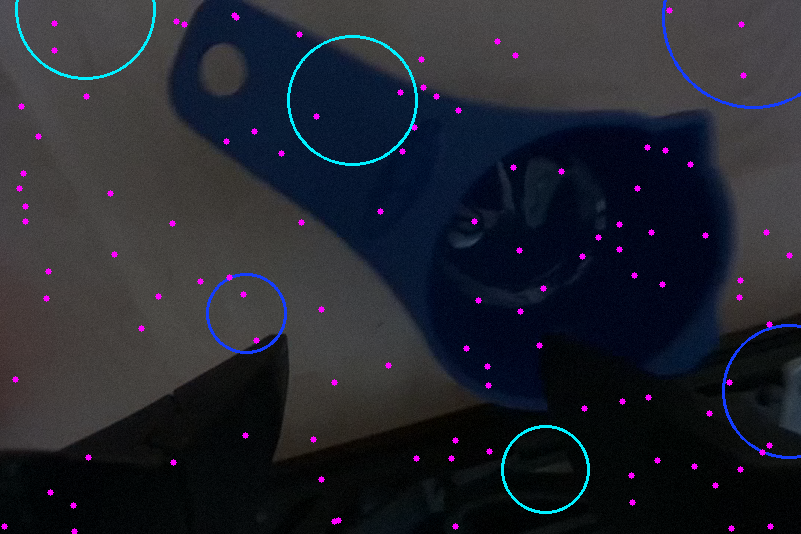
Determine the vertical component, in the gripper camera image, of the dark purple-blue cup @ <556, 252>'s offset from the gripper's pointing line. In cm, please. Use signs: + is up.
0.5
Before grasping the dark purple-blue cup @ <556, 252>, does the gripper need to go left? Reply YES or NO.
NO.
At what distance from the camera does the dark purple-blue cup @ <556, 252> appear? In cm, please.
15.8
